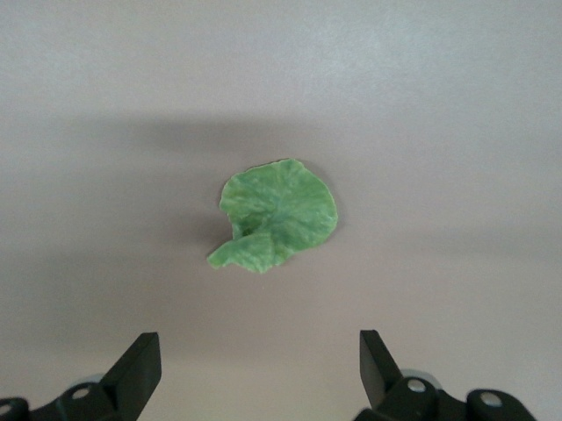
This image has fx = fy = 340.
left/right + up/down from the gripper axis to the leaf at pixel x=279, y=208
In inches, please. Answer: The gripper should go 0.4 inches to the right and 1.7 inches up.
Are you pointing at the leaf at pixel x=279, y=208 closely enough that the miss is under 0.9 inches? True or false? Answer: false
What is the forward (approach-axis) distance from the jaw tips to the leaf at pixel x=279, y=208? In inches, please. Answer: About 7.3 inches, forward only.
